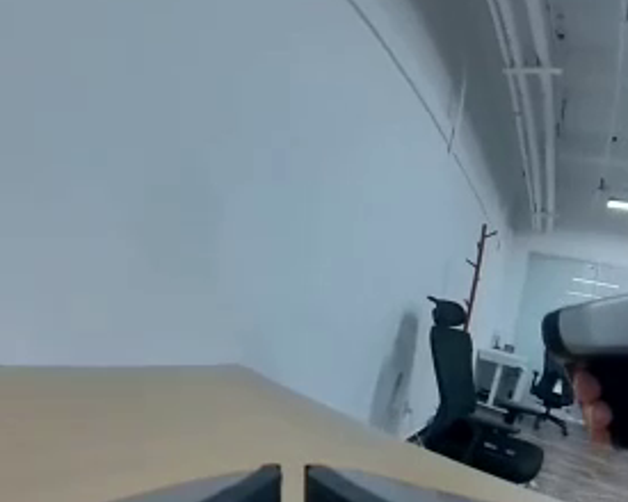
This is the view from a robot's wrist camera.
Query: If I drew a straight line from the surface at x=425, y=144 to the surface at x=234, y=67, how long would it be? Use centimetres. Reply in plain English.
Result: Estimated: 128.5 cm.
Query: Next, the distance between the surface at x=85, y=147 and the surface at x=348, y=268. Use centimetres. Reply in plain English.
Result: Close to 100.5 cm.
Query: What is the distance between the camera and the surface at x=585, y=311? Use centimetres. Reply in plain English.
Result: The camera is 14.6 cm from the surface at x=585, y=311.
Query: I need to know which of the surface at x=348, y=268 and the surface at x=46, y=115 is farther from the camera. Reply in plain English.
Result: The farther one is the surface at x=348, y=268.
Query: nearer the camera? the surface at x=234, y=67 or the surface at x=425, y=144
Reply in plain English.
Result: The surface at x=234, y=67 is closer to the camera.
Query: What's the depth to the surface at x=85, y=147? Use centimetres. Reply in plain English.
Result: Around 58.1 cm.
